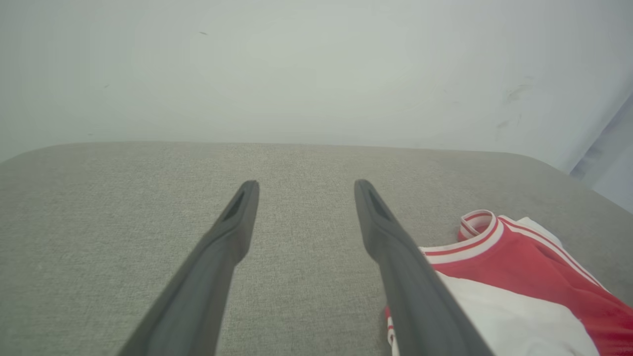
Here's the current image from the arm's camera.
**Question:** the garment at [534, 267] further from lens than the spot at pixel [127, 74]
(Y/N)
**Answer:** N

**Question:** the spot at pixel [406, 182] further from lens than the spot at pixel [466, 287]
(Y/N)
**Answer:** Y

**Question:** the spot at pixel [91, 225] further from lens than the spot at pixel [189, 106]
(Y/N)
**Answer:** N

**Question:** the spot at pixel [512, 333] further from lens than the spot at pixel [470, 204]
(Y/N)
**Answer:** N

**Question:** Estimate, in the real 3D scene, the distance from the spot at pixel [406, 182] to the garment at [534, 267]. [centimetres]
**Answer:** 18.8

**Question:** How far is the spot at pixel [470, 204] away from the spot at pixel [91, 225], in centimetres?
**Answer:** 46.1

